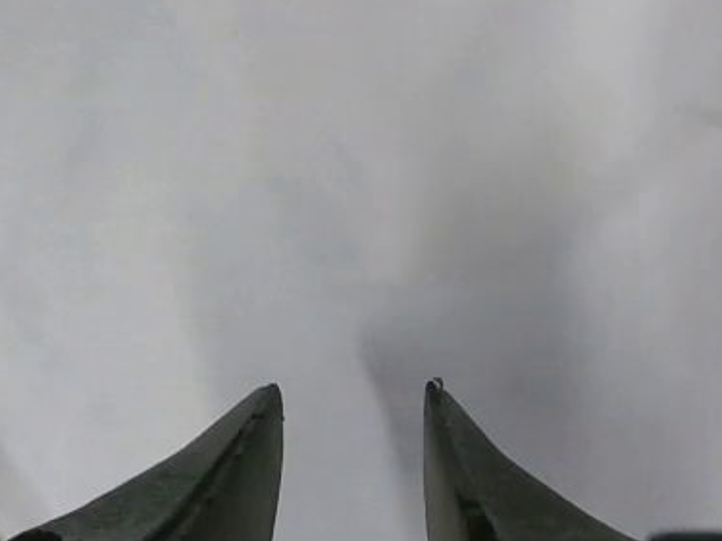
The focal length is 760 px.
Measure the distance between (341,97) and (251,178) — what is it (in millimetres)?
28

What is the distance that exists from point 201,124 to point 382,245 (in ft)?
0.16

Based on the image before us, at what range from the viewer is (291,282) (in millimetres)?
181

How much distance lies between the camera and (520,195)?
16.6cm

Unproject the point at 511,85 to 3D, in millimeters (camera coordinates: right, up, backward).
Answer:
(31, 38, -156)

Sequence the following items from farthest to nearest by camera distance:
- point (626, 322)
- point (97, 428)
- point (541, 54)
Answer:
point (97, 428), point (626, 322), point (541, 54)

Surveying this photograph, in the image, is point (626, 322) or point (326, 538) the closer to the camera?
point (626, 322)

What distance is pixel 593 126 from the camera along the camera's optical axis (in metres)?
0.16

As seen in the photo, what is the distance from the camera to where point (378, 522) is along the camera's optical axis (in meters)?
0.21

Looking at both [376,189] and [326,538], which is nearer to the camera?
[376,189]

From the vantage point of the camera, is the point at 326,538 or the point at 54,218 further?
the point at 326,538

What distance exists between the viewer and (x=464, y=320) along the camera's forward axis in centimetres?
18.0

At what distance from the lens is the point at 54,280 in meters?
0.19

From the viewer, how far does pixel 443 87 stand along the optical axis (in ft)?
0.52

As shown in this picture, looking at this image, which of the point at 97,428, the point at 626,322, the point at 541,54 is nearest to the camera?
the point at 541,54

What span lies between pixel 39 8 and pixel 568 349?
139 millimetres

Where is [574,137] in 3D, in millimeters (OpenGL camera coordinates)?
(45, 28, -159)

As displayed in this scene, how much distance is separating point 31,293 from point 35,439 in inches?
1.88

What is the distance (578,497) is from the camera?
0.20m

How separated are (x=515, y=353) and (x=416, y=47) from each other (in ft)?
0.25

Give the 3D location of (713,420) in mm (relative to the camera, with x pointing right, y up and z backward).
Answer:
(88, -37, -184)

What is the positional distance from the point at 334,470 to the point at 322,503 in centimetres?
1.3

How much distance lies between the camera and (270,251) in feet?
0.59
